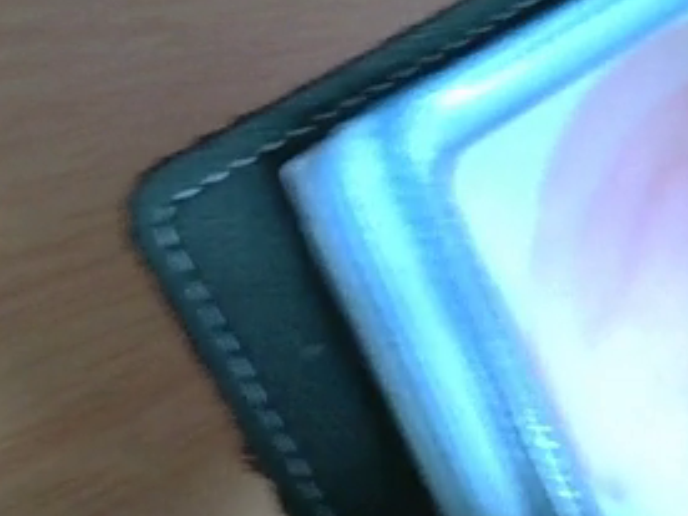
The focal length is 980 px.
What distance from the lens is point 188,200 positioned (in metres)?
0.087

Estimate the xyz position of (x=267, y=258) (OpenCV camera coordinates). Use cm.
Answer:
(-0.7, 0.0, 9.0)

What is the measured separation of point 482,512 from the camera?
0.093 m

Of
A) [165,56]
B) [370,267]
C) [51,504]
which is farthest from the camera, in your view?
[165,56]

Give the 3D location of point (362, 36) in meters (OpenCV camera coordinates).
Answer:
(0.004, -0.049, 0.223)

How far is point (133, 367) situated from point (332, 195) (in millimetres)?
78

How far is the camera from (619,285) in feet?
0.317

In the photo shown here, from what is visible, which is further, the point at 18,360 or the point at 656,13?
the point at 18,360

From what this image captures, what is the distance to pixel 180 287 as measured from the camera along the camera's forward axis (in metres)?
0.087

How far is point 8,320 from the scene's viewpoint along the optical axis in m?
0.140

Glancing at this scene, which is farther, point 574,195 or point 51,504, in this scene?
point 51,504

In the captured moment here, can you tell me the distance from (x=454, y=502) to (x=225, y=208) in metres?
0.036

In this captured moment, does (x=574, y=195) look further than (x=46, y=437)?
No

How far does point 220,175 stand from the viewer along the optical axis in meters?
0.088

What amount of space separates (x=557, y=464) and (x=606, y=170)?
2.9 cm

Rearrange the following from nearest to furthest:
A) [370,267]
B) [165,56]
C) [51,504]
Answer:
[370,267], [51,504], [165,56]

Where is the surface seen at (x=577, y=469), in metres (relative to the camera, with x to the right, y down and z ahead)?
(0.022, 0.021, 0.095)

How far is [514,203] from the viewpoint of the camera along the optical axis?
91mm

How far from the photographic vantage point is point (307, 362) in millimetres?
91

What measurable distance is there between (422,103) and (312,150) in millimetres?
10

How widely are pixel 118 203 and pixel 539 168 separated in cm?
8.8

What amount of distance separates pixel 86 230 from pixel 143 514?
0.150 feet

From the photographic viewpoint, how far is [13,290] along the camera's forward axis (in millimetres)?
142
